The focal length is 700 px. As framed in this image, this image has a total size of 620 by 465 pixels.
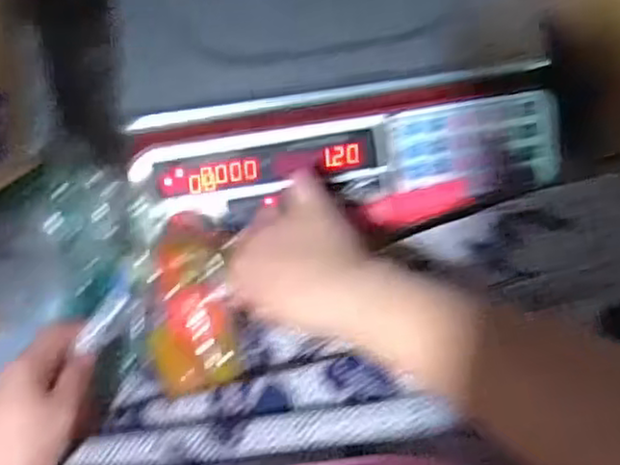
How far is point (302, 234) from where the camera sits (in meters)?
0.466

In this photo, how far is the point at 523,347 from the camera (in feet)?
1.180

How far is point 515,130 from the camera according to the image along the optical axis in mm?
567

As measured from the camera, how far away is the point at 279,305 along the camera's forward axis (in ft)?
1.507

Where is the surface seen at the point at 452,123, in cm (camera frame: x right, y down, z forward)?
(11.5, -8.8, 56.6)

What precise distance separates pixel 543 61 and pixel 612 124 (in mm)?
88

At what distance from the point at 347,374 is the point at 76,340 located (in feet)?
0.613

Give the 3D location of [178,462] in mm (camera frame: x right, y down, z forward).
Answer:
(-82, 142, 441)

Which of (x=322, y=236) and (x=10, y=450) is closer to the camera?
(x=10, y=450)

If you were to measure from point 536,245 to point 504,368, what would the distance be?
10.3 centimetres

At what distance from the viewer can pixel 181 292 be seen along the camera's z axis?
1.623 feet

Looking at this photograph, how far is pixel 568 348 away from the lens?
0.348 metres

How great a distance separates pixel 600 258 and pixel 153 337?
0.306 m

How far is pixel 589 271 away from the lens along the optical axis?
1.367 feet

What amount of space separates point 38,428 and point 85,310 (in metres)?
0.110

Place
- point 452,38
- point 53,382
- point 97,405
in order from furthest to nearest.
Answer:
point 452,38 → point 97,405 → point 53,382

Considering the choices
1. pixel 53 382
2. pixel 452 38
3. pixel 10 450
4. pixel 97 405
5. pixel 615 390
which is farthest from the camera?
pixel 452 38

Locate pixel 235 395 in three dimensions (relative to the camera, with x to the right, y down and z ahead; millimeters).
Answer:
(-49, 106, 462)

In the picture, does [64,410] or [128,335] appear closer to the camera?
[64,410]

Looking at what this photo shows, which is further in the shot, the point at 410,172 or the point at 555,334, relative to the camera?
the point at 410,172

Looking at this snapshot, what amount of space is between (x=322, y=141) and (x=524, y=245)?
0.657 feet

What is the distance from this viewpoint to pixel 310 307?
0.456 meters

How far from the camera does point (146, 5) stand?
0.602 meters
